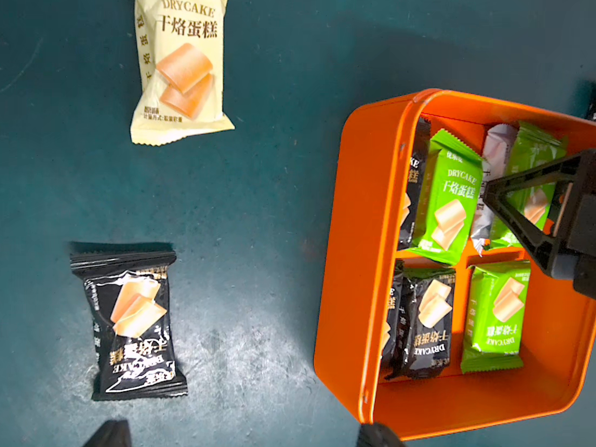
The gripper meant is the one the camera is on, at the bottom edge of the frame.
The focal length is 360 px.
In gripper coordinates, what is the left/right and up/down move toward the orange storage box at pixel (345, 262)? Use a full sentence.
The alignment correction needed for the orange storage box at pixel (345, 262) in the end effector's frame is 0.059 m right and 0.021 m down.

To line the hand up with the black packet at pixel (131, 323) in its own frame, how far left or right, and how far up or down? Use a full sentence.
To center the black packet at pixel (131, 323) on the tool axis, the gripper moves 0.060 m left and 0.034 m down.

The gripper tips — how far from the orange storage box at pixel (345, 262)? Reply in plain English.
Straight-line range from the fingertips to the orange storage box at pixel (345, 262): 0.141 m.

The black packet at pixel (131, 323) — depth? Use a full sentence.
From where the picture was taken, the black packet at pixel (131, 323) is about 0.191 m away.

